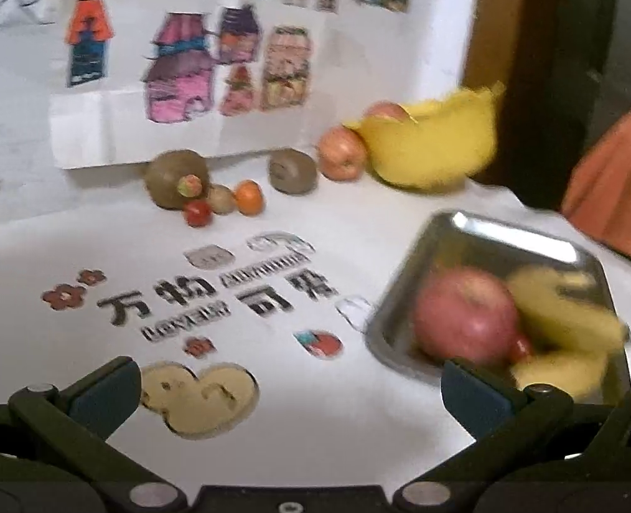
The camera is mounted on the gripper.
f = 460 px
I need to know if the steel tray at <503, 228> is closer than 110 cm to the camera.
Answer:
yes
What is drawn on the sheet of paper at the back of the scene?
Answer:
The sheet bears colourful drawings of houses or buildings.
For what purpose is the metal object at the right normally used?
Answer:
It is a tray, normally used for holding or carrying items such as food.
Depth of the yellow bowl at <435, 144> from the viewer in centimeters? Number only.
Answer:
52.3
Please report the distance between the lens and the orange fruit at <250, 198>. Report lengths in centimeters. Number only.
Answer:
44.7
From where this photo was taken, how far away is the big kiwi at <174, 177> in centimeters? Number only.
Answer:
41.6
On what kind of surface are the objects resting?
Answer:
A white tabletop or covering
